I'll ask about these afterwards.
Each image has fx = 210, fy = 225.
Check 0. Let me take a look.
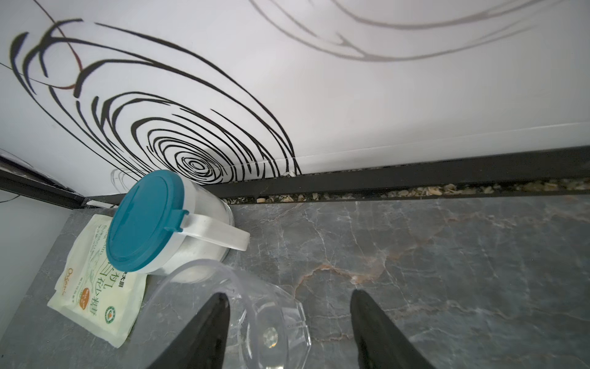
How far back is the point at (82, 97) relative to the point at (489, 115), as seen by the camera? 2.7 inches.
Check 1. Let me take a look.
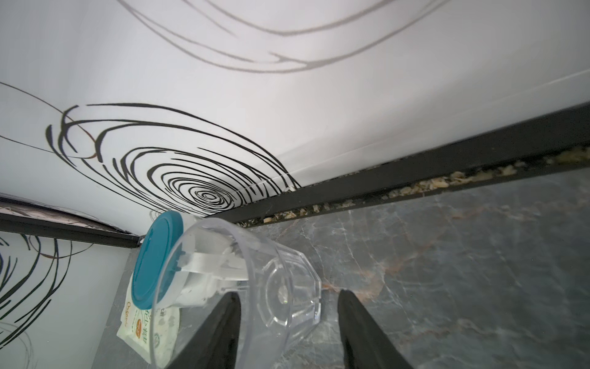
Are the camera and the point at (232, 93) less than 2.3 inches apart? No.
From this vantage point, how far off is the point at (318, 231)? 7.2 inches.
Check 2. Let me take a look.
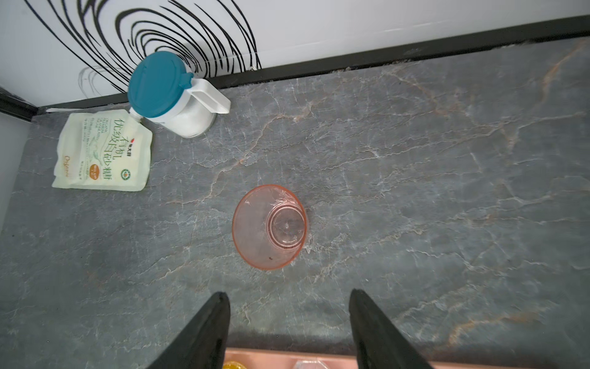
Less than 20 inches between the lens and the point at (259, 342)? Yes.
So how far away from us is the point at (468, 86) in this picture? 9.6 inches.
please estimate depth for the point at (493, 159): 8.8 inches.
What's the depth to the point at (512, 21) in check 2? 10.0 inches.
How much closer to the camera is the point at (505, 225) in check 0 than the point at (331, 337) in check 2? 3.8 inches.
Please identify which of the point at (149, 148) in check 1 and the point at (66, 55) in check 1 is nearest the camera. The point at (66, 55) in check 1.
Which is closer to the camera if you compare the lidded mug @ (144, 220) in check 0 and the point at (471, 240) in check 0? The point at (471, 240) in check 0.
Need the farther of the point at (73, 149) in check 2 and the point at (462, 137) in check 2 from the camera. The point at (73, 149) in check 2.
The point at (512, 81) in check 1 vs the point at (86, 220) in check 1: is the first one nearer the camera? Yes.
